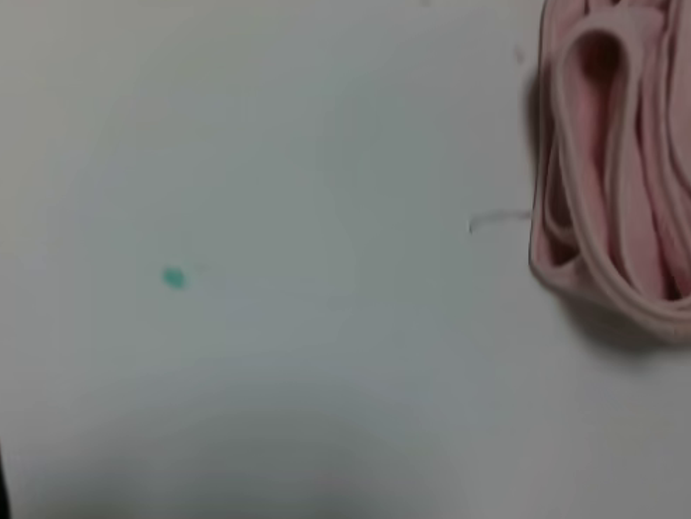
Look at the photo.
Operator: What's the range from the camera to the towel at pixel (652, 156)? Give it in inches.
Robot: 14.4 inches.
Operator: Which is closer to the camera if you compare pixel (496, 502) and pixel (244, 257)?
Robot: Pixel (244, 257).
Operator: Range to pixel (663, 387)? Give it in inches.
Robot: 17.5 inches.
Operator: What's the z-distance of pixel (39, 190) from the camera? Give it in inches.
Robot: 11.3 inches.
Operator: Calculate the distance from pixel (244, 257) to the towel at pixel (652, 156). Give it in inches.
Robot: 7.0 inches.
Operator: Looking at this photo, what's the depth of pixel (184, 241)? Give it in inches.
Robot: 12.3 inches.
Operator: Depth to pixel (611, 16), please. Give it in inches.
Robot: 14.6 inches.
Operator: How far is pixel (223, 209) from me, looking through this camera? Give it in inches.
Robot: 12.7 inches.
